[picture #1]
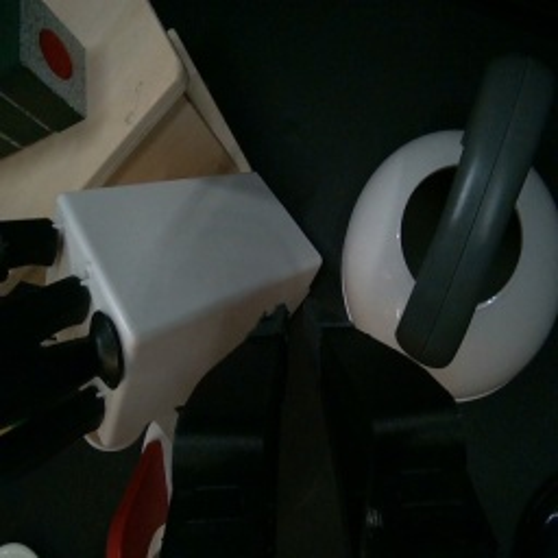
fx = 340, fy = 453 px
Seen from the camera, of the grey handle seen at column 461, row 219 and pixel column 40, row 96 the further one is pixel column 40, row 96.
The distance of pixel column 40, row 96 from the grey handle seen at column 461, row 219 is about 20 centimetres.
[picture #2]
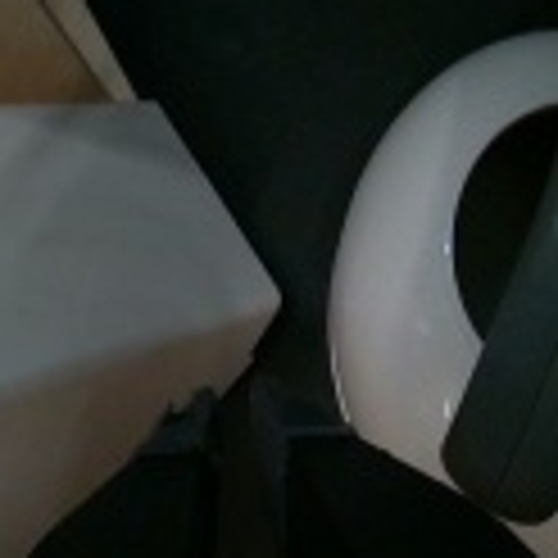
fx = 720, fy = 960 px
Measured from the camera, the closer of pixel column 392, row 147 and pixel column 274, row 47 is pixel column 392, row 147.
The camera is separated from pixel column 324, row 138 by 26 centimetres.
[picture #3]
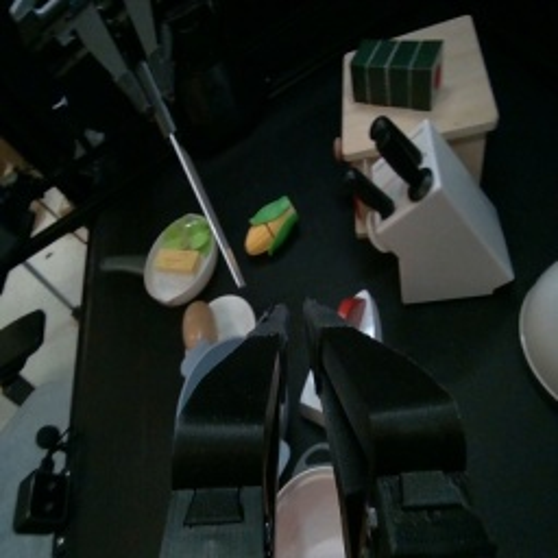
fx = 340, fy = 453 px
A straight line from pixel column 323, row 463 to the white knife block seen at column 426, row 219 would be 18 centimetres long.
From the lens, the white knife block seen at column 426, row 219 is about 29 centimetres away.
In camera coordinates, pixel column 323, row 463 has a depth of 29 centimetres.
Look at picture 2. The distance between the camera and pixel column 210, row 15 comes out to 28 centimetres.
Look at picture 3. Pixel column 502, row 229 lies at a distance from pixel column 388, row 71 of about 19 centimetres.
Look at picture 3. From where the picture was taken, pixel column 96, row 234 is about 67 centimetres away.
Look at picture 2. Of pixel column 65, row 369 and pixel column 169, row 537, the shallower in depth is pixel column 169, row 537.
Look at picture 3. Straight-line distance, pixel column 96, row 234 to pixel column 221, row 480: 70 centimetres.
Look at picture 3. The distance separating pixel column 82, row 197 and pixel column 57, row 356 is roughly 126 centimetres.
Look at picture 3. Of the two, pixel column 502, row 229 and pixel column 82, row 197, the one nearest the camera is pixel column 502, row 229.
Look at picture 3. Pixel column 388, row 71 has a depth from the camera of 33 centimetres.
